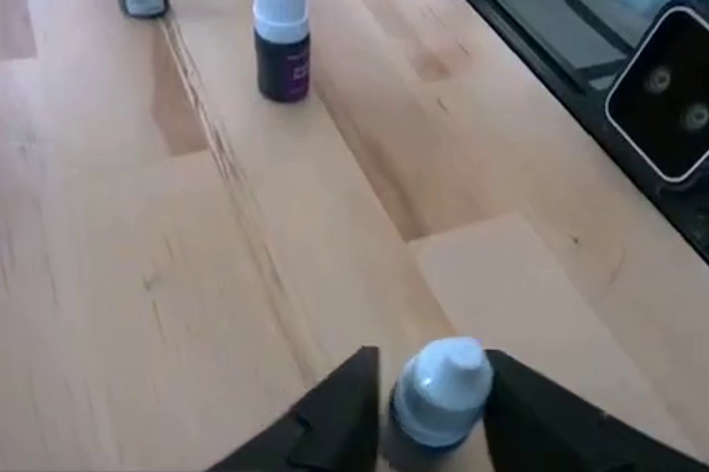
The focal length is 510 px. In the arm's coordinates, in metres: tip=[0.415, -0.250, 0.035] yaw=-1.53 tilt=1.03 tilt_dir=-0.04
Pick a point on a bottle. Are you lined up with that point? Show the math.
Bottle: at (286, 47)
Where the gripper would land if it went straight down: (421, 417)
Error right in the image ≈ -0.047 m
Error up in the image ≈ 0.112 m
Image right, in the arm's axes = (cos(yaw), sin(yaw)) = (cos(-1.53), sin(-1.53)) = (0.041, -0.999)
Image up, in the arm's axes = (-sin(yaw), cos(yaw)) = (0.999, 0.041)
Move = error right * image right + error up * image up = -0.047 * (0.041, -0.999) + 0.112 * (0.999, 0.041) = (0.110, 0.052) m
New position = tip + move = (0.415, -0.250) + (0.110, 0.052) = (0.525, -0.198) m
Distance to move = sqrt(0.110^2 + 0.052^2) = 0.122 m
Lined up (within 0.02 m)? 0.122 >= 0.02, so no
